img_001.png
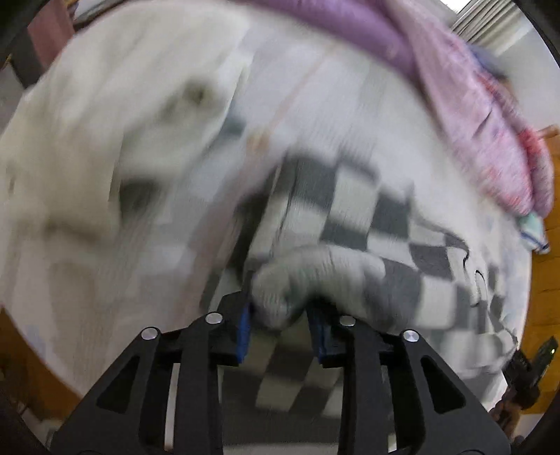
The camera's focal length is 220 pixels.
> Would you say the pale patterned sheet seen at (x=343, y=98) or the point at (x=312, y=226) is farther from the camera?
The pale patterned sheet seen at (x=343, y=98).
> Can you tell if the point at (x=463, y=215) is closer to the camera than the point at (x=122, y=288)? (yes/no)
No.
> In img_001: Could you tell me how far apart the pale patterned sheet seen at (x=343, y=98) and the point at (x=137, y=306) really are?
Around 40.6 cm.
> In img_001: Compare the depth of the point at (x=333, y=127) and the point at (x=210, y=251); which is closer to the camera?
The point at (x=210, y=251).
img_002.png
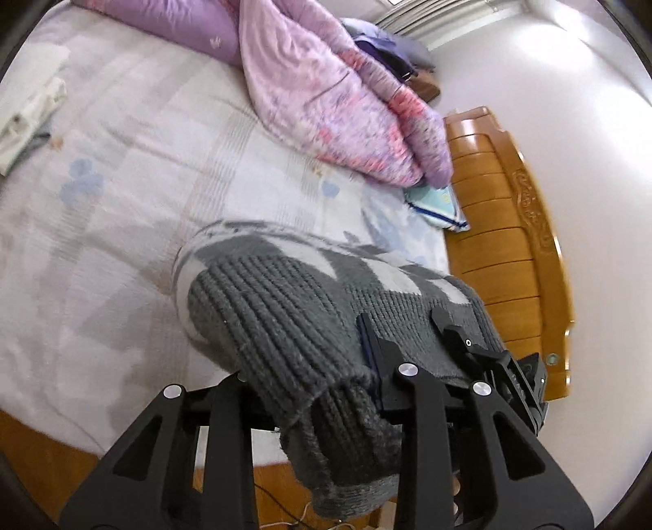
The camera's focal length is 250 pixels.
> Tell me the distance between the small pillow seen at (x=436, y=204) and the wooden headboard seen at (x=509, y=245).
Around 42.7 cm.
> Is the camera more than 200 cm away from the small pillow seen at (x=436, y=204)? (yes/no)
No.
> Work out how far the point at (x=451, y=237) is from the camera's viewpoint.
Around 118.6 cm.
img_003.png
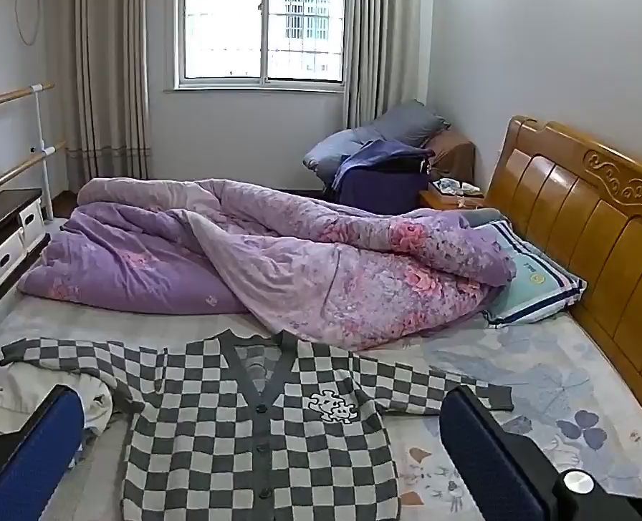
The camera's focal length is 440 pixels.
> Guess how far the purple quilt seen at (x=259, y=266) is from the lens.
Around 137.1 cm.
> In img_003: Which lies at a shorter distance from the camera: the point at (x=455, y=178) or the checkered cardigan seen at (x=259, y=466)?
The checkered cardigan seen at (x=259, y=466).
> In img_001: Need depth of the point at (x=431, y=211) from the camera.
Around 30.0 cm.
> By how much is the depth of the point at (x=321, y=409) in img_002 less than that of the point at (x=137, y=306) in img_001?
10.9 cm.
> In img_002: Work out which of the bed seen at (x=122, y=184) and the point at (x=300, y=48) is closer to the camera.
The bed seen at (x=122, y=184).
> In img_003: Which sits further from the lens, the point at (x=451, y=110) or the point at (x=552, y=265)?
The point at (x=451, y=110).
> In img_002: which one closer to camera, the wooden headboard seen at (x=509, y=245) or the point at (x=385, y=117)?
The point at (x=385, y=117).
